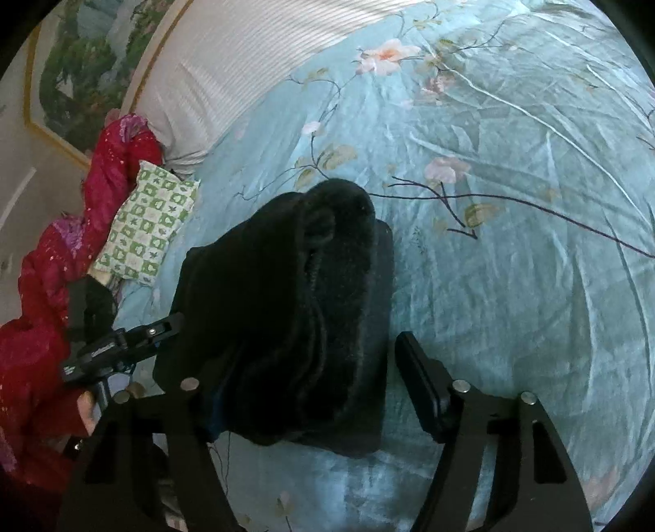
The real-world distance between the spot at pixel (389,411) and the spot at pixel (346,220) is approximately 9 centimeters.
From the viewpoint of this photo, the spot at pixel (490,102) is 12 centimeters away.
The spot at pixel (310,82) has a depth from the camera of 35 centimeters.
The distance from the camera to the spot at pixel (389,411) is 10 centimeters.
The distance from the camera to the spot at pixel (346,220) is 11 centimeters.
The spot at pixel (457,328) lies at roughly 10 centimeters from the camera.
